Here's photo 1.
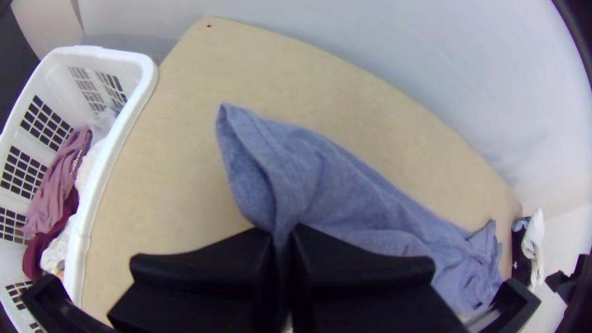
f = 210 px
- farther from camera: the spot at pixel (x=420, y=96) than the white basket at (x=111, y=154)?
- Yes.
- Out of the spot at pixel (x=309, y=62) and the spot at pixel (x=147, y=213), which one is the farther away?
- The spot at pixel (x=309, y=62).
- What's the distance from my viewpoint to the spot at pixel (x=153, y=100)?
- 8.2 inches.
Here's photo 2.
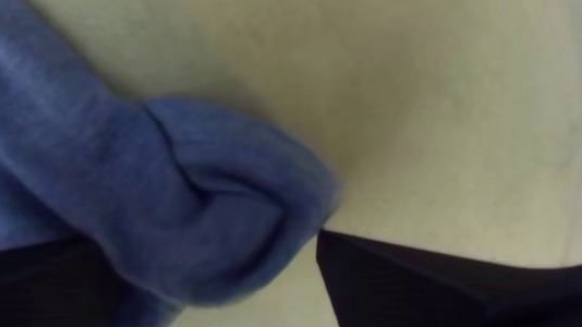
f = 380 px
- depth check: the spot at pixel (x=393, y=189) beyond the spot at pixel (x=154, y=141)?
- Yes.
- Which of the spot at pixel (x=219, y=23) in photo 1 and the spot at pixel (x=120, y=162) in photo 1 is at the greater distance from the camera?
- The spot at pixel (x=219, y=23) in photo 1.
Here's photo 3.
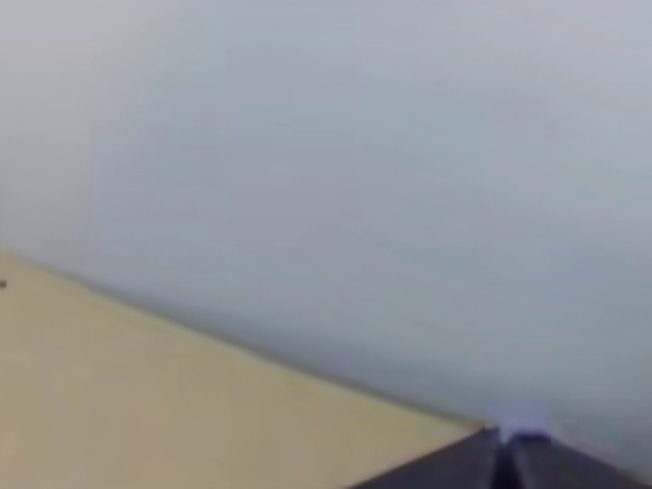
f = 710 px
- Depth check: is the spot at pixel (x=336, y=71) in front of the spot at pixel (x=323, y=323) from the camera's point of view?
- Yes.
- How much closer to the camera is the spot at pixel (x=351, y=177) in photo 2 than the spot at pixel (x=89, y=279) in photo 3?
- 15.4 inches.
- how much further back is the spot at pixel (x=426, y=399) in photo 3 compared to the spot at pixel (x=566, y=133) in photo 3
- 7.0 inches.
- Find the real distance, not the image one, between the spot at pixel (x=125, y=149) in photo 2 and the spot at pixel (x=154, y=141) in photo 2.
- 0.3 inches.
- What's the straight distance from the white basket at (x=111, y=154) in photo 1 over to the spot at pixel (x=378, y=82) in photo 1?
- 15.1 inches.
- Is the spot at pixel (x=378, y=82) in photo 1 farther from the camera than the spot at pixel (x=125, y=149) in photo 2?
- Yes.
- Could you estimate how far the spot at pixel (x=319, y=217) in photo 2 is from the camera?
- 4.6 inches.
